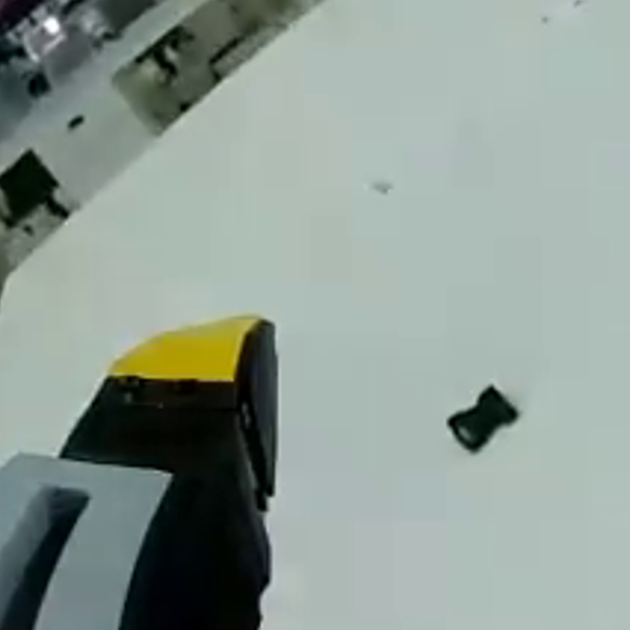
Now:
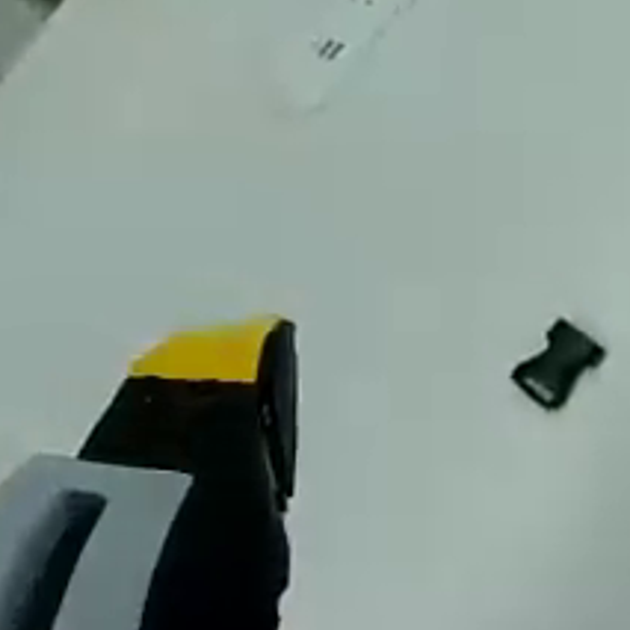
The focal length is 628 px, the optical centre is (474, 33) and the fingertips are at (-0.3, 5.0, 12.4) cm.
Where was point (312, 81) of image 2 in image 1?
[365, 208]
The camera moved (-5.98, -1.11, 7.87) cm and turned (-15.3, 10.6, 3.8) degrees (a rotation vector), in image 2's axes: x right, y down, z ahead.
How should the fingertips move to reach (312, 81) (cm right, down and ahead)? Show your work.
Same point in image 1: (365, 208)
Lens distortion: small
Corrected for the turn = (365, 208) rotated by (15.3, -10.6, -3.8) degrees = (253, 51)
Shift in x = 253 - 312 = -59 px
Pixels from centre = 253 - 474 = -221 px
Depth = (focal length × move right - pixels from centre × move ahead) / shift = (628 × (-5.98) - (-221) × 7.87) / (-59) = (-3755.44 - (-1739.27)) / (-59) = -2016.17 / (-59) = 34.2 cm
Right of the camera ≈ -9.1 cm
Down from the camera ≈ 2.7 cm
From the fingertips = (right, down, depth) - fingertips = (-9.1, 2.7, 34.2) - (-0.3, 5.0, 12.4) = (-8.8, -2.3, 21.8) cm
Would closing now pinch that exact spot? no
